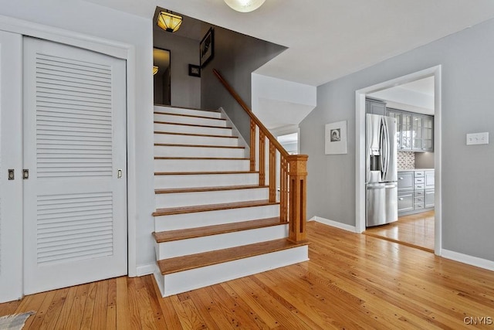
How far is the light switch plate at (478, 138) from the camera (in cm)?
251.7
